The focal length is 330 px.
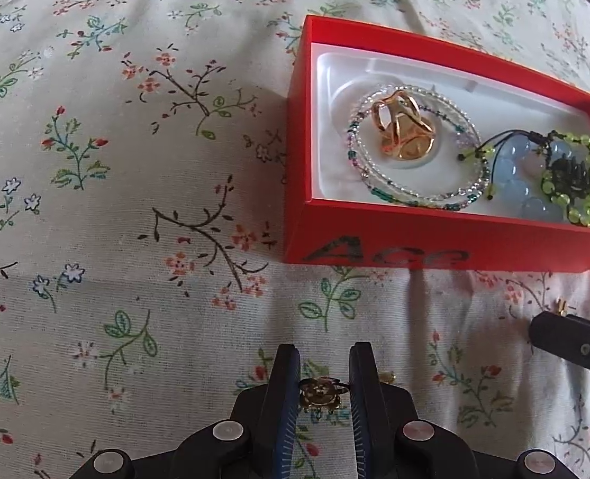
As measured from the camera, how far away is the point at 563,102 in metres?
0.174

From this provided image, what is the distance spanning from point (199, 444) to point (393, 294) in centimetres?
11.6

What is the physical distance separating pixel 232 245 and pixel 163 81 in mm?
100

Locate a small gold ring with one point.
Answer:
(320, 392)

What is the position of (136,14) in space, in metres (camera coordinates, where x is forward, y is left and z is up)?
(0.203, 0.103, 0.143)

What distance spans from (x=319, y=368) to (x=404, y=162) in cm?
9.0

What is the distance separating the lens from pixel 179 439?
127 millimetres

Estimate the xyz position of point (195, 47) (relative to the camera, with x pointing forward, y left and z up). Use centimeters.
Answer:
(19.9, 5.9, 10.9)

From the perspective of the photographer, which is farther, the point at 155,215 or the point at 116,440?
the point at 155,215

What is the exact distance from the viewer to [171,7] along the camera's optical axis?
0.212 metres

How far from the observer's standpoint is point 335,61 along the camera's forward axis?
0.159 m

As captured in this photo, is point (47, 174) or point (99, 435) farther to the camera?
point (47, 174)

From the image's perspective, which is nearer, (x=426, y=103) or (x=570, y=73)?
(x=426, y=103)

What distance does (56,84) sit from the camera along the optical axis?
171 mm

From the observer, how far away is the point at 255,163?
0.570ft

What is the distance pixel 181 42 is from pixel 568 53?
39.8cm

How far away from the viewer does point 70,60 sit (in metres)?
0.178

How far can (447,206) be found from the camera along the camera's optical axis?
0.461 feet

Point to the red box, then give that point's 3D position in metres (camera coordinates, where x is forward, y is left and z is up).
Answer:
(439,248), at (0.146, -0.057, -0.003)
